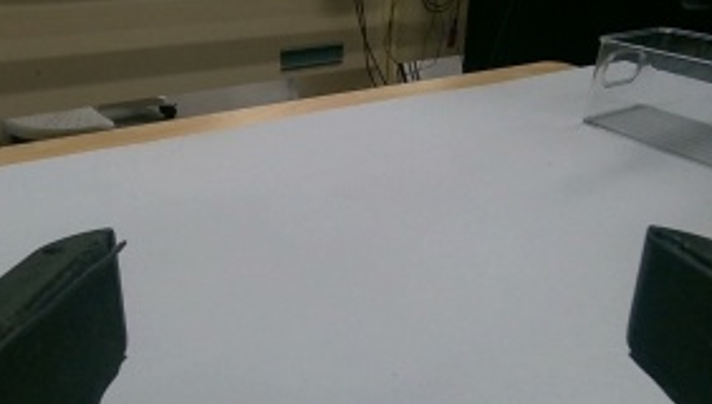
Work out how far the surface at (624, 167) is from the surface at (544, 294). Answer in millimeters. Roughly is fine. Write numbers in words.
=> one hundred ninety-three millimetres
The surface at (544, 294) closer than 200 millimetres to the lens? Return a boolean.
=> false
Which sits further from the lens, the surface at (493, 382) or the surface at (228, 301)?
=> the surface at (228, 301)
